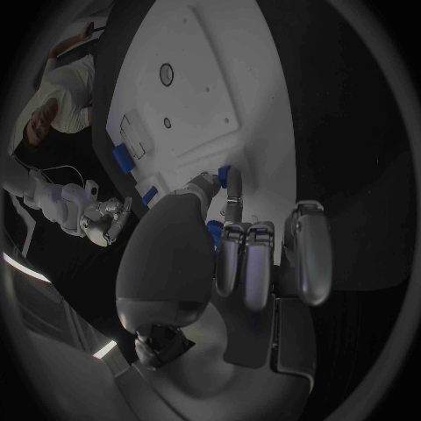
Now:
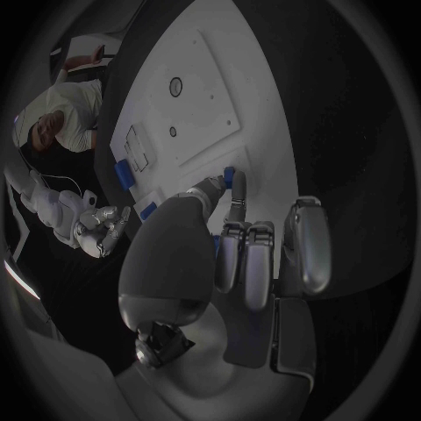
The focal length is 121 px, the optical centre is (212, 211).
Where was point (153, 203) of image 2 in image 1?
[153, 188]
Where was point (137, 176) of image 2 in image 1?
[136, 160]
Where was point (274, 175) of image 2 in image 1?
[273, 178]
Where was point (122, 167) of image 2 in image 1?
[120, 153]
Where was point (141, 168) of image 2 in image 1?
[139, 156]
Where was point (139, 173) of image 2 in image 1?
[138, 159]
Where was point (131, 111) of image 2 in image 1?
[123, 97]
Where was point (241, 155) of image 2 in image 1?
[240, 154]
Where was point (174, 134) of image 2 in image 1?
[168, 126]
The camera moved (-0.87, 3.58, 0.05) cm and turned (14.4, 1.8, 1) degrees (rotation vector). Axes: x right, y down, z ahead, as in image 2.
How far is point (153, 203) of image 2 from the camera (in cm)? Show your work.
Same point in image 1: (153, 188)
Lens distortion: too large to triangulate
Depth by eye ~ 24.0 cm
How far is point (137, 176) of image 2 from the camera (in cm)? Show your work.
Same point in image 1: (136, 160)
Lens distortion: too large to triangulate
Depth by eye ~ 25.5 cm
